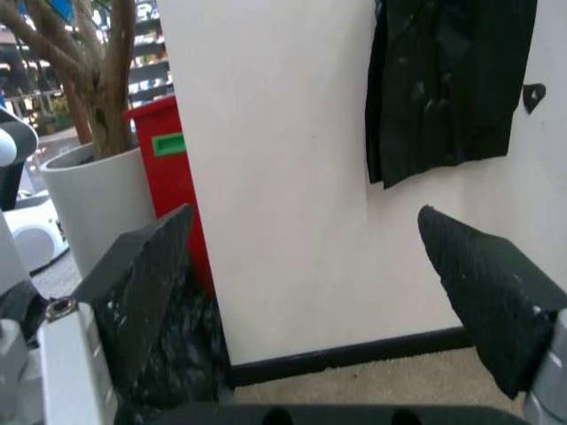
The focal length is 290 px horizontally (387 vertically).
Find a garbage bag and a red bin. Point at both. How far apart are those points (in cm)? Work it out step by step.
Garbage bag: at (446, 79), depth: about 54.4 cm
Red bin: at (156, 119), depth: about 73.7 cm
Offset across the image: about 63.9 cm
Depth offset = 73.7 - 54.4 = 19.3 cm
Straight-line distance = sqrt(offset across the image^2 + depth offset^2) = sqrt(63.9^2 + 19.3^2) = 66.8 cm
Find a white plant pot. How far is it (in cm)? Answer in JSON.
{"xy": [101, 198], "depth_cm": 81.1}
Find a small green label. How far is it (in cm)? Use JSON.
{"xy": [170, 143], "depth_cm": 75.3}
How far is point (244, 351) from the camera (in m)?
0.780
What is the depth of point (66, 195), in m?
0.819
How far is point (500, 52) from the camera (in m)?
0.529
